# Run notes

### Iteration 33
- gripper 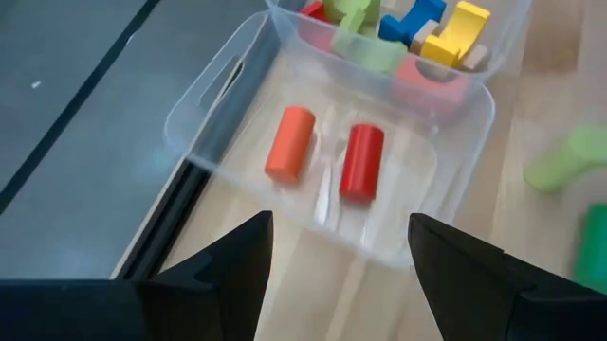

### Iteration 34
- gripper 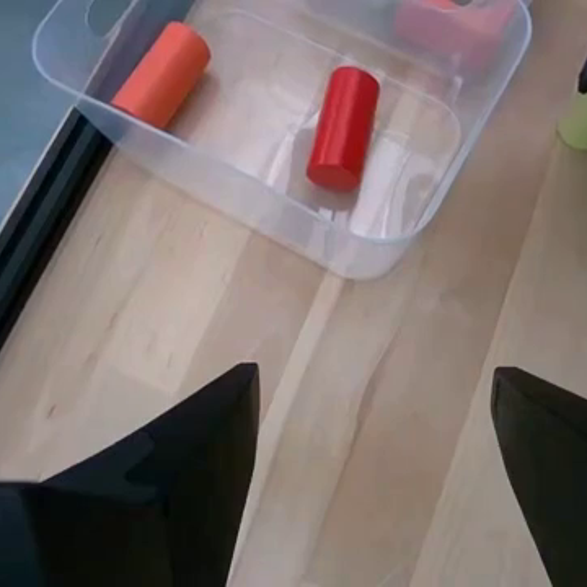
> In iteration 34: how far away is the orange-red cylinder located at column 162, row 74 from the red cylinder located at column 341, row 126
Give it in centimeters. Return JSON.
{"estimate_cm": 10.3}
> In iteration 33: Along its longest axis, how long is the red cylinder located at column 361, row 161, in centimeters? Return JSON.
{"estimate_cm": 6.6}
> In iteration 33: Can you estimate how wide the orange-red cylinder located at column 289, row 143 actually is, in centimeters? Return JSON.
{"estimate_cm": 3.0}
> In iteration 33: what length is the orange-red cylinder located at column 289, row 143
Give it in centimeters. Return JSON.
{"estimate_cm": 6.6}
